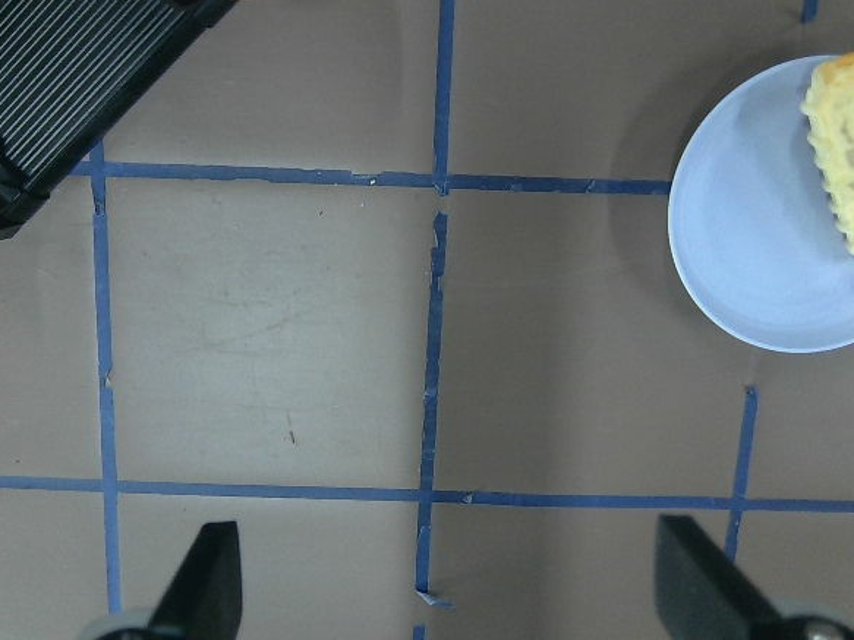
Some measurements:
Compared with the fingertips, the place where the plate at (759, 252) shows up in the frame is higher.
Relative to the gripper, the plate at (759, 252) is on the right.
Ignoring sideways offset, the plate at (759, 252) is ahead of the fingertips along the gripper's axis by 0.331 m.
